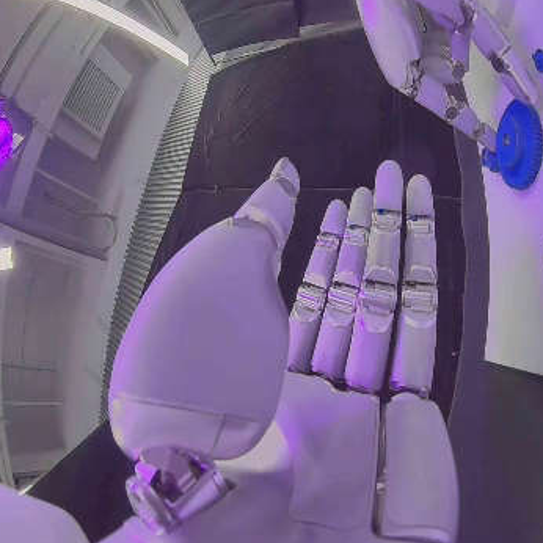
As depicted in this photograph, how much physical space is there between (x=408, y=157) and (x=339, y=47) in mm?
616

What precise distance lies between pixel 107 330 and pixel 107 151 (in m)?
1.26

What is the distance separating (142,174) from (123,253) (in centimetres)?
50.1

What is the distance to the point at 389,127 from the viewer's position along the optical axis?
0.64 m

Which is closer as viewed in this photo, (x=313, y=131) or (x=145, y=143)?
(x=313, y=131)

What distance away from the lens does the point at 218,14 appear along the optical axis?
0.85m

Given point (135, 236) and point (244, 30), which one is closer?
point (244, 30)

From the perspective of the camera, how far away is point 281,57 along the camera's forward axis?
93.9cm

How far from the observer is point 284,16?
0.83m

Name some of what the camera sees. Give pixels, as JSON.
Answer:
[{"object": "gear", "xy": [518, 145]}]

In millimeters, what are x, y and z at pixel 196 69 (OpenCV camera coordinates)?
(-595, -1275, 1331)

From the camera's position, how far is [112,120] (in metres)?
1.45

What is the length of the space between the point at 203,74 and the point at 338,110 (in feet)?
3.73

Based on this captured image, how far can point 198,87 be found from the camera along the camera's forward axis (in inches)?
49.15

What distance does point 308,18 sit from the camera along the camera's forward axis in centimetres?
85.8

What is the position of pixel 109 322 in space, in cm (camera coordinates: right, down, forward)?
(-119.6, 32.7, 130.4)

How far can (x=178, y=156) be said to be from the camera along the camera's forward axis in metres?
1.19

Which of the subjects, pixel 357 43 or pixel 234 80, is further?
pixel 234 80
